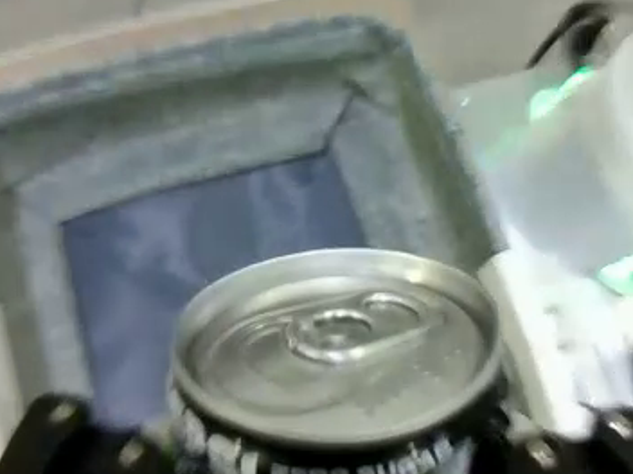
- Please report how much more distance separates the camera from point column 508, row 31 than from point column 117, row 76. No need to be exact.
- about 46in
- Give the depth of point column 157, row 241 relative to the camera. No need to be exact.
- about 13in
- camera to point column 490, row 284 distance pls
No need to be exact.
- about 11in
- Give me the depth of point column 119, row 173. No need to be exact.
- about 13in
